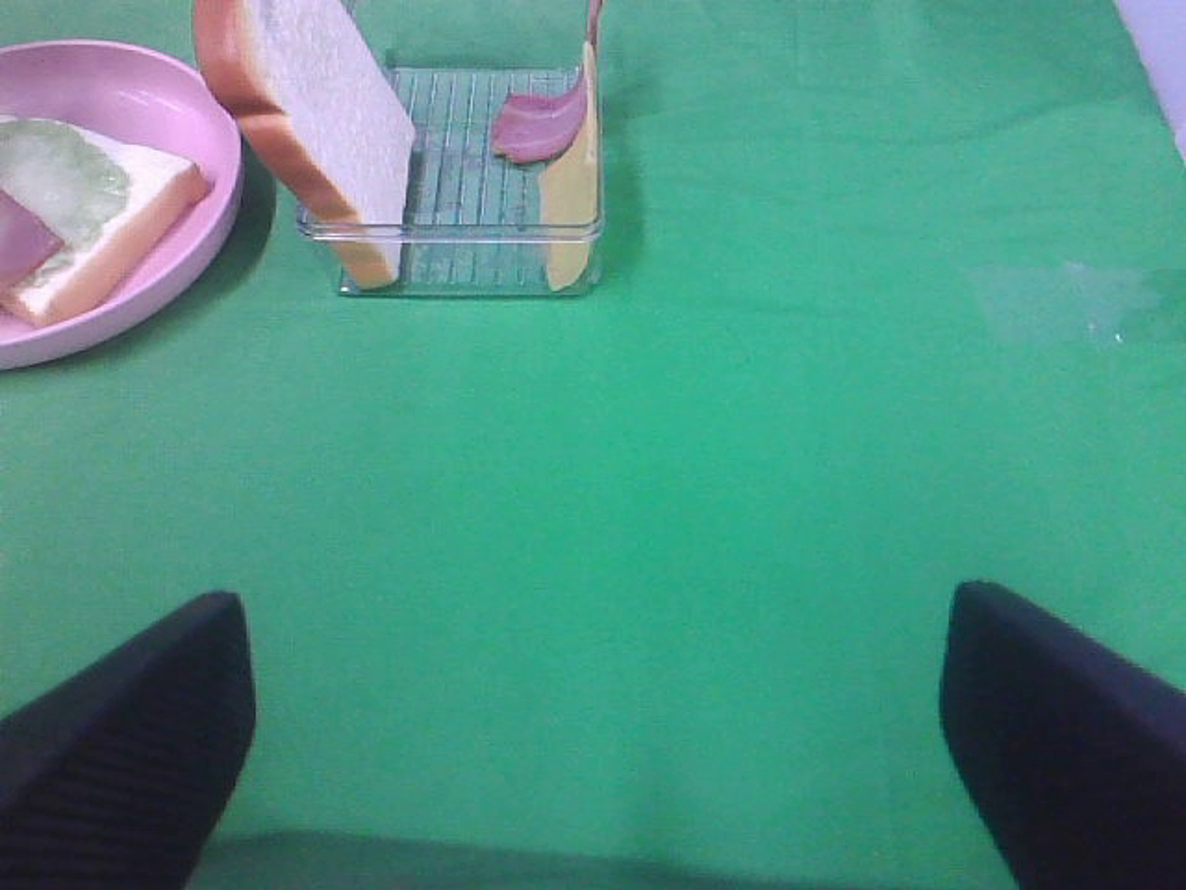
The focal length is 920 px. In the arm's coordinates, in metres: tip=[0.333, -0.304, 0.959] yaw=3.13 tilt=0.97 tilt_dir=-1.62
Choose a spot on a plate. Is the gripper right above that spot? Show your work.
Plate: at (182, 228)
Spot straight below the gripper: (541, 889)
Offset right in the image ~ -0.175 m
Offset up in the image ~ 0.279 m
Image right, in the arm's axes = (cos(yaw), sin(yaw)) = (cos(3.13), sin(3.13)) = (-1.000, 0.012)
Image up, in the arm's axes = (-sin(yaw), cos(yaw)) = (-0.012, -1.000)
Move = offset right * image right + offset up * image up = -0.175 * (-1.000, 0.012) + 0.279 * (-0.012, -1.000) = (0.172, -0.281) m
Target = tip + move = (0.333, -0.304) + (0.172, -0.281) = (0.505, -0.585) m
Distance to move = sqrt(0.172**2 + (-0.281)**2) = 0.329 m
Lined up (within 0.02 m)? 0.329 >= 0.02, so no
